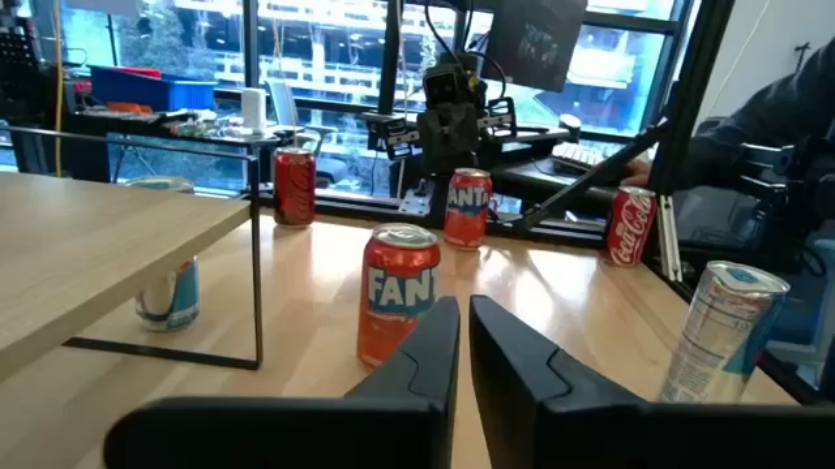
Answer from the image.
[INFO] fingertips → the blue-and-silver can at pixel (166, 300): 36.3 cm
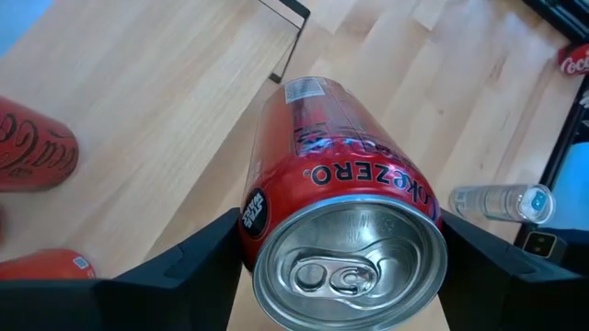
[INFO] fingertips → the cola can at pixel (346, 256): 3.1 cm
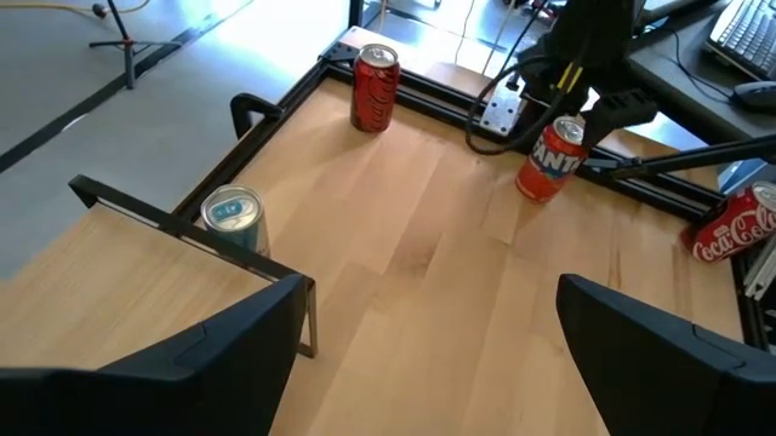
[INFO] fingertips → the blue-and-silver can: 29.0 cm
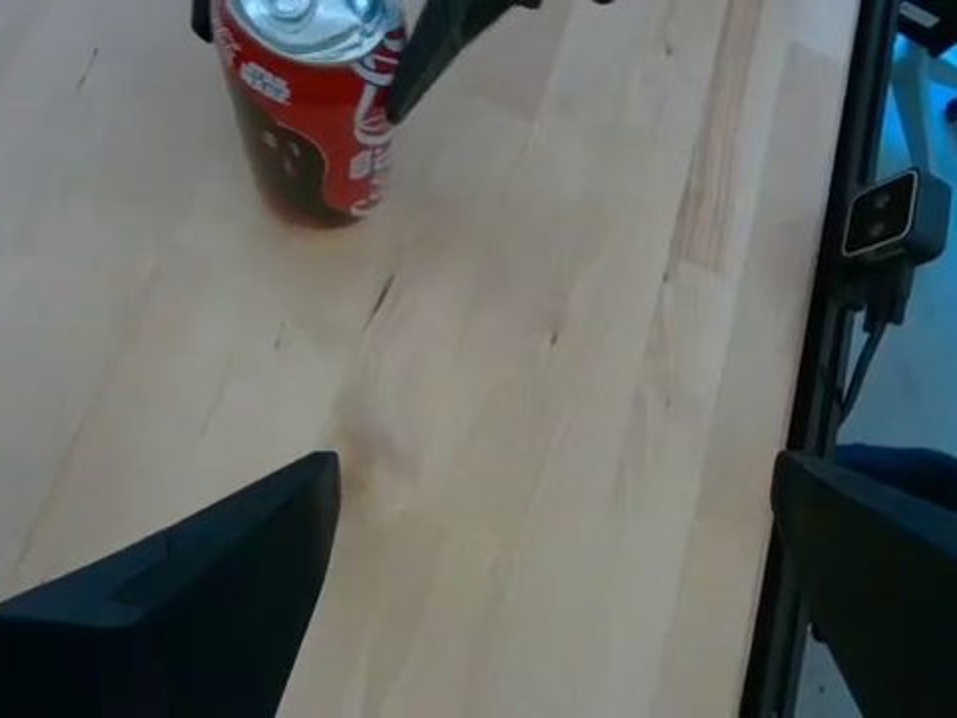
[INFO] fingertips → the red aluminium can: 16.4 cm
